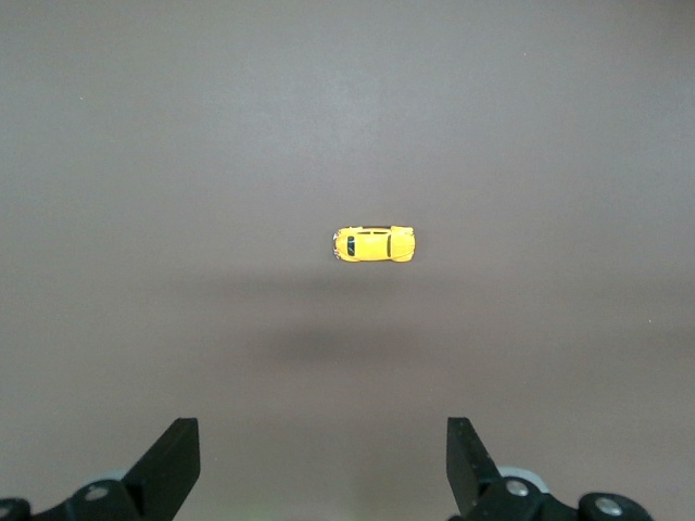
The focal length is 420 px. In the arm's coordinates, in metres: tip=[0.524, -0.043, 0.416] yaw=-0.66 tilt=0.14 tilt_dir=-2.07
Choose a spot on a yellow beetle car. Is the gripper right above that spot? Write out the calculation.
Yellow beetle car: pixel (355, 243)
Spot straight below the gripper: (335, 242)
Error right in the picture ≈ 0.026 m
Error up in the picture ≈ 0.001 m
Picture right, in the arm's axes = (cos(yaw), sin(yaw)) = (cos(-0.66), sin(-0.66)) = (0.790, -0.613)
Picture up, in the arm's axes = (-sin(yaw), cos(yaw)) = (0.613, 0.790)
Move = error right × picture right + error up × picture up = 0.026 × (0.790, -0.613) + 0.001 × (0.613, 0.790) = (0.021, -0.015) m
Goal = tip + move = (0.524, -0.043) + (0.021, -0.015) = (0.545, -0.058) m
Distance to move = √(0.021² + (-0.015)²) = 0.026 m
Lined up (within 0.02 m)? 0.026 ≥ 0.02, so no
